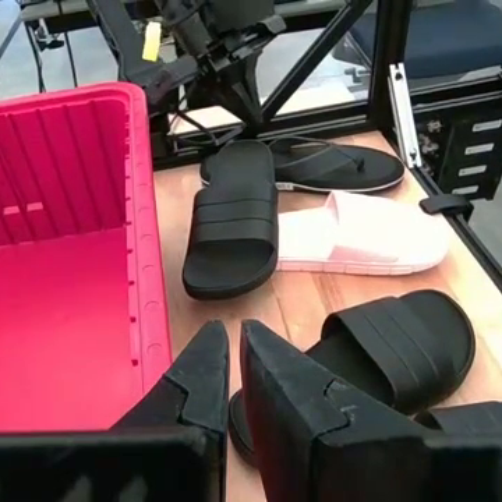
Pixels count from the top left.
<question>To push the flip-flop seen at (232,248) toward the pale pink slide seen at (364,236), should I put my hand on the left or right side of the flip-flop seen at (232,248), as seen from the camera?</question>
<answer>left</answer>
<question>If a box is put right beside the pale pink slide seen at (364,236) on its left-hand side in the picture, is it horizontally closer to the flip-flop seen at (232,248) than the pale pink slide seen at (364,236) is?</question>
<answer>yes</answer>
